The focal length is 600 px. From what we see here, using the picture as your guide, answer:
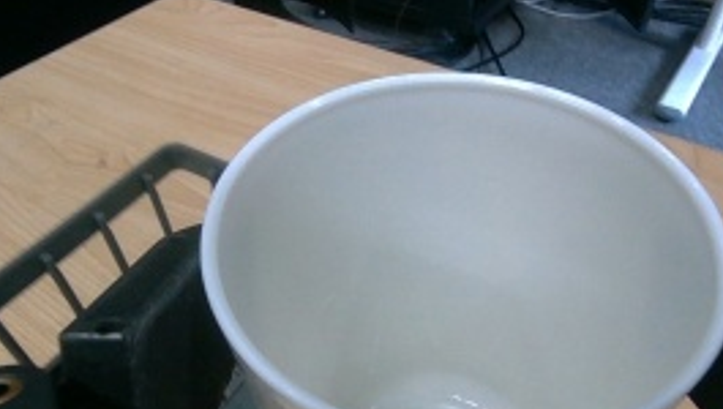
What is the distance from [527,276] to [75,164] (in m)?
0.32

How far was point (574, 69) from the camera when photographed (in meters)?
1.50

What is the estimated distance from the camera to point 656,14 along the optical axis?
66.41 inches

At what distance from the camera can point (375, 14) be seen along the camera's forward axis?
58.01 inches

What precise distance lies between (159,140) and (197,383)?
32.1cm

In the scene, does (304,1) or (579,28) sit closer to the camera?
(304,1)

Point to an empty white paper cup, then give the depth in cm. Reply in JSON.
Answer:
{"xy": [467, 314], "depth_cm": 13.6}

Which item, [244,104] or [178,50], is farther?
[178,50]

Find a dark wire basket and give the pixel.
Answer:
(72, 265)

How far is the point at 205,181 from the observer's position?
346 millimetres

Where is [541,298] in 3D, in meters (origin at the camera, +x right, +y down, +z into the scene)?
(0.037, 0.019, 0.119)

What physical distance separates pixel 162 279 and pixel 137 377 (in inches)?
0.54

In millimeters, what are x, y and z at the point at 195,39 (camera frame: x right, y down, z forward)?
(-129, -128, 473)

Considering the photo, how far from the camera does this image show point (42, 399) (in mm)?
61

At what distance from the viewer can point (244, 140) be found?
374mm

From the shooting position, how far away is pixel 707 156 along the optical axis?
0.34 meters

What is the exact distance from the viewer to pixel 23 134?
388 mm

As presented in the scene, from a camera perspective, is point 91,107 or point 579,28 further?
point 579,28
